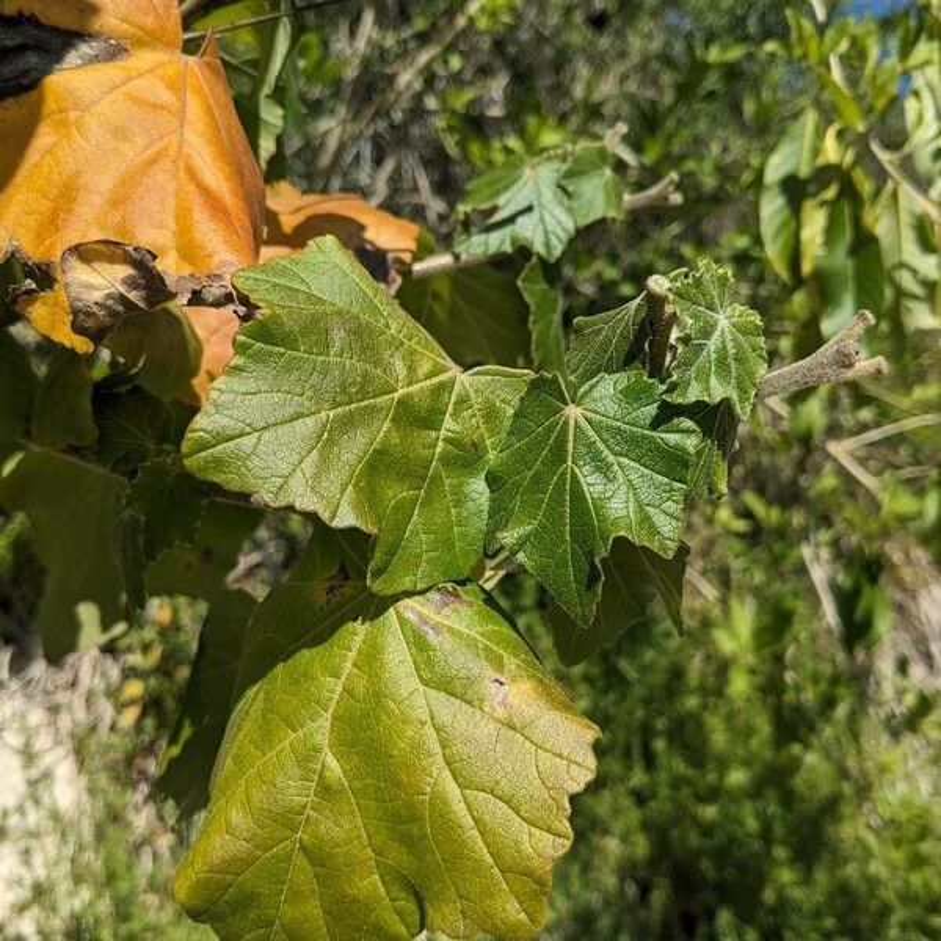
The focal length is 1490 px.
Question: Find the depth of the thin stick @ x=827, y=363. Use centimeters.
Answer: Approximately 37 cm.

Question: Find the depth of the yellow-orange dried leaf @ x=331, y=220. Use centimeters.
Answer: Approximately 51 cm.

Question: Find the depth of the green leaf @ x=356, y=419. Use centimeters.
Answer: Approximately 37 cm.

Question: Find the depth of the branch @ x=629, y=206. Use centimeters.
Answer: Approximately 57 cm.

